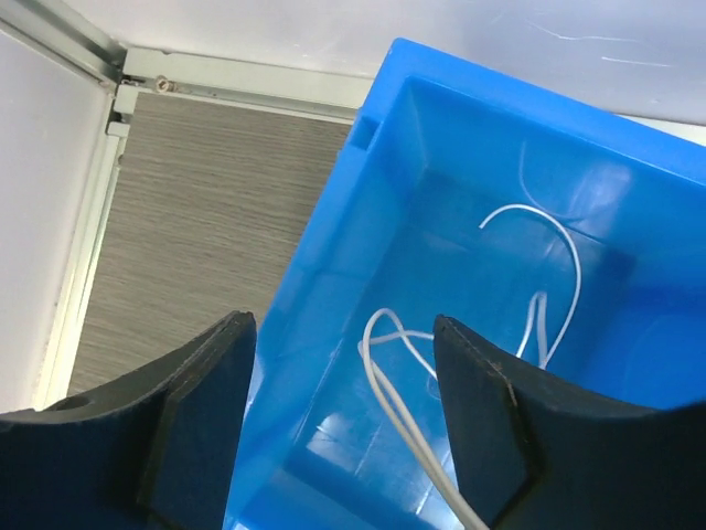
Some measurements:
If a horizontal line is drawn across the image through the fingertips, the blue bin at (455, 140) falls above it.
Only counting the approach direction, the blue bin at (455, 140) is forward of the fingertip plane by 8.1 centimeters.
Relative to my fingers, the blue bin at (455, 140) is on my right.
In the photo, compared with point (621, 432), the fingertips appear higher.
